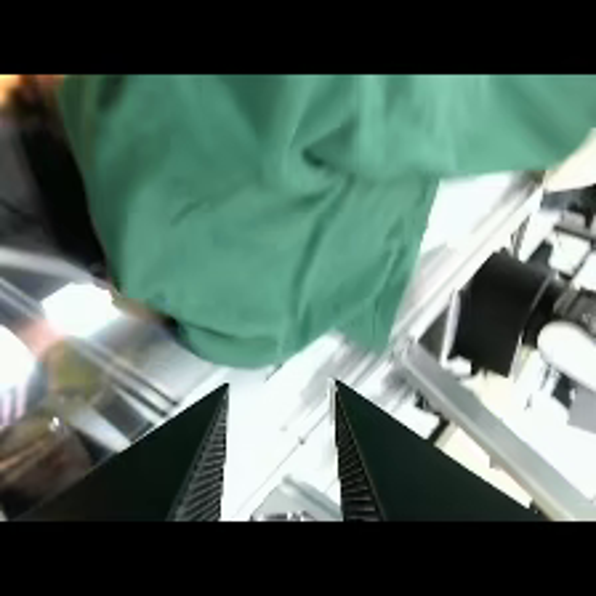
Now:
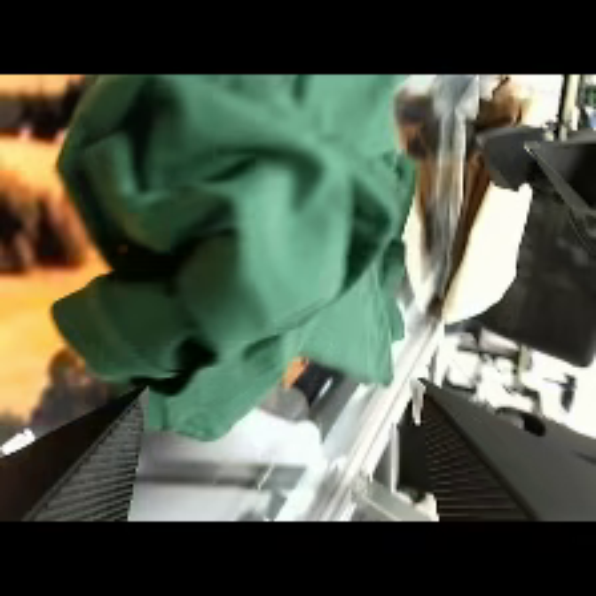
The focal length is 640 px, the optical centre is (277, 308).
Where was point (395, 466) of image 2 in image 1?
[449, 333]
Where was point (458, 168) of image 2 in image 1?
out of view
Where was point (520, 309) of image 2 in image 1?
out of view
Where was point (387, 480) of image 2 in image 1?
[437, 345]
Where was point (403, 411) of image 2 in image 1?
[469, 275]
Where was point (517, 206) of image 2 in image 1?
out of view
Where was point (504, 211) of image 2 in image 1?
out of view
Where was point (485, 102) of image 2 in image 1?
out of view
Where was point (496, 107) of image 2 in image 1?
out of view
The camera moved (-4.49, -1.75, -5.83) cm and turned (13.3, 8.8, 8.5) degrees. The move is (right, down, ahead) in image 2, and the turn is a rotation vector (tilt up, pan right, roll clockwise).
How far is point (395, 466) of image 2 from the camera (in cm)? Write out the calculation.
Same point in image 1: (449, 333)
Lens distortion: small
With the camera's turn undone = (449, 333) rotated by (-13.3, -8.8, -8.5) degrees = (364, 464)
Disparity in x = 364 - 395 = -31 px
Pixels from centre = 364 - 277 = 87 px
Depth = (focal length · move right - pixels from centre · move ahead) / disparity = (640 · (-4.49) - 87 · (-5.83)) / (-31) = (-2873.6 - (-507.21)) / (-31) = -2366.39 / (-31) = 76.3 cm
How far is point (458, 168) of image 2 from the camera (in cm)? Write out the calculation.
Same point in image 1: out of view, so can't triangulate
Depth ≈ 81.4 cm
